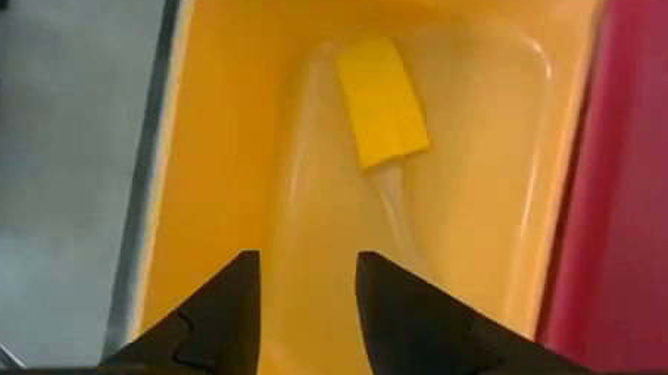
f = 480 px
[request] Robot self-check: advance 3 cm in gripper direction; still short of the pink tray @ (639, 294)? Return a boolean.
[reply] true
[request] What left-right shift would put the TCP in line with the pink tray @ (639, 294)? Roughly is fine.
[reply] 12 cm to the right
